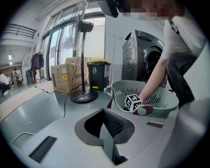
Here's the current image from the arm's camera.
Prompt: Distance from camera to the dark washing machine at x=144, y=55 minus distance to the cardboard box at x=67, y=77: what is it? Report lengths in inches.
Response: -9.6

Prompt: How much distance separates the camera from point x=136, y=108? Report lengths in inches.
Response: 8.9

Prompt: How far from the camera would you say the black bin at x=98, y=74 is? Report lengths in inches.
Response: 32.4

